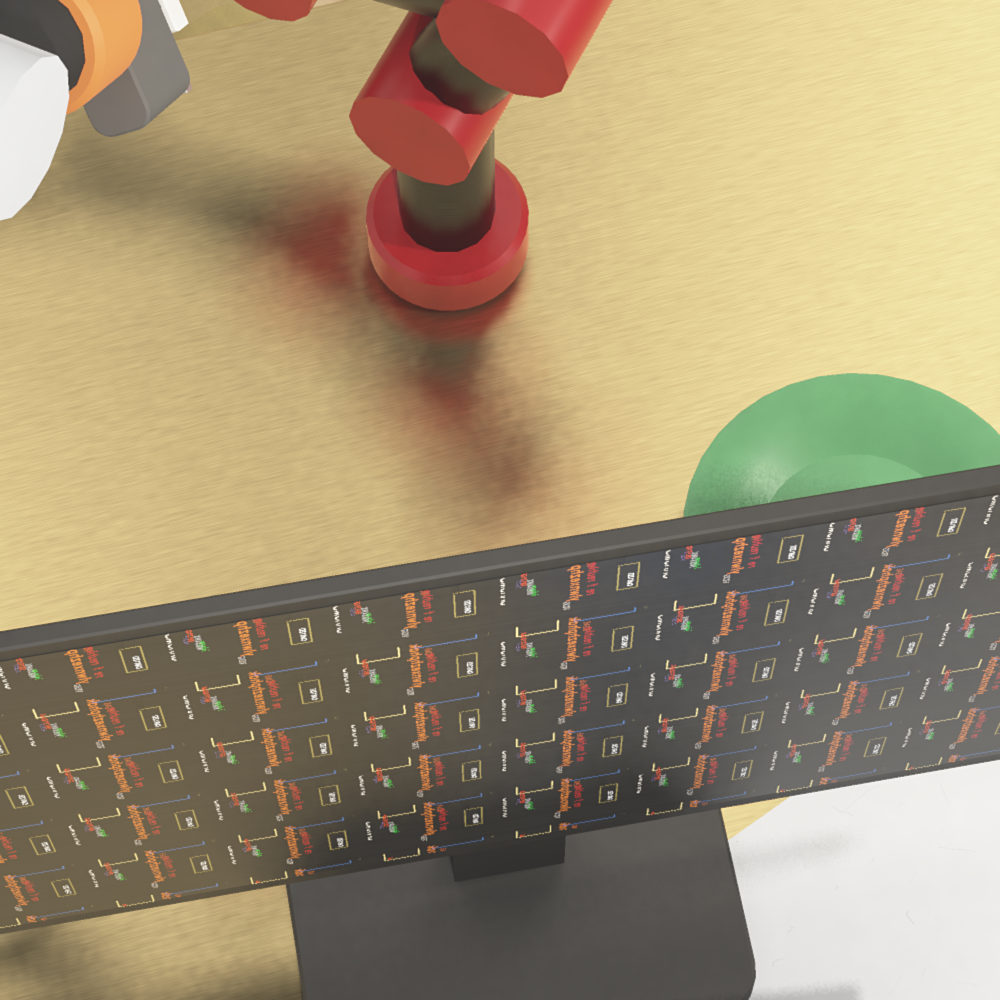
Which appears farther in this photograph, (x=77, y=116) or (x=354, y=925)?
(x=77, y=116)

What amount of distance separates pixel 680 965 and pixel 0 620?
394mm

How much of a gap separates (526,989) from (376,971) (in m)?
0.07

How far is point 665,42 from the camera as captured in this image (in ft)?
5.30

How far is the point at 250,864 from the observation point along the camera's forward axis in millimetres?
1283

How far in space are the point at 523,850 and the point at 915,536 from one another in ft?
1.20

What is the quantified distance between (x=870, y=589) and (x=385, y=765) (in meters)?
0.23

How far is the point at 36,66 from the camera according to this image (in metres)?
1.01

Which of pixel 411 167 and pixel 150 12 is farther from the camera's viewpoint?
pixel 411 167

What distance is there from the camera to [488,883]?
1396 millimetres

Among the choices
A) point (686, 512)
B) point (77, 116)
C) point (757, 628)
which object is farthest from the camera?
point (77, 116)

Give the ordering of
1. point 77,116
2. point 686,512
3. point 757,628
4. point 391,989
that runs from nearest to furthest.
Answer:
point 757,628 < point 391,989 < point 686,512 < point 77,116

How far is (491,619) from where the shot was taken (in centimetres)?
107.2

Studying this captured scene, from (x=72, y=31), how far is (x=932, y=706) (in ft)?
1.57

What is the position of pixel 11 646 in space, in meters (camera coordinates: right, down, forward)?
(-0.176, 0.053, 1.017)

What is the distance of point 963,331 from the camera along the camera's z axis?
1536 millimetres

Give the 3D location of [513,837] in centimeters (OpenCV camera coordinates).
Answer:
(0.6, 15.7, 131.6)

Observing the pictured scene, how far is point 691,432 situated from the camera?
151.1 centimetres

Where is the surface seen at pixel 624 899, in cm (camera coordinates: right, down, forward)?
(6.1, 19.7, 139.2)

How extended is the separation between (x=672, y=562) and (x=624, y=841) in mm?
381

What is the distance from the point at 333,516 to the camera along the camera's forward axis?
1.49 m

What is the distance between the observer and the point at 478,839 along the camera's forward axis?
1309mm

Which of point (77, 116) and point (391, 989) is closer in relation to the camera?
point (391, 989)
